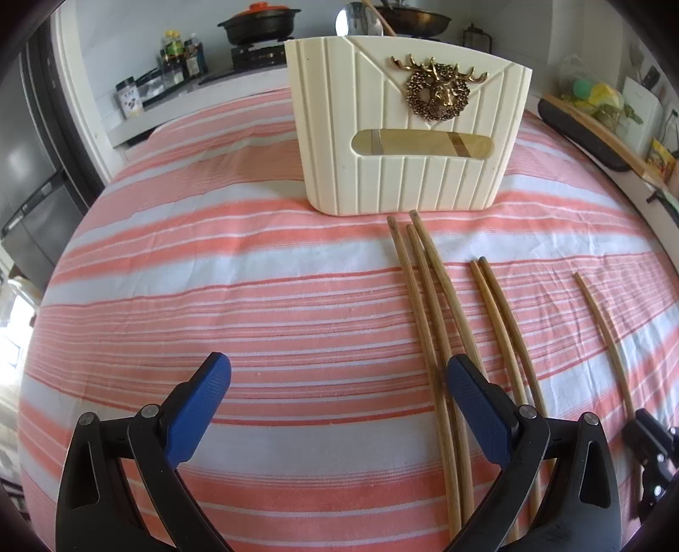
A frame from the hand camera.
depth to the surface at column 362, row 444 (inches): 4.0
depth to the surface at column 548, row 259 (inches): 6.1
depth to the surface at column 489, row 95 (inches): 4.2
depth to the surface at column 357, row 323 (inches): 5.4
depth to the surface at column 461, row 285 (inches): 5.7
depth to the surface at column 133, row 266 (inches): 6.7
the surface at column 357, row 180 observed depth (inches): 6.4
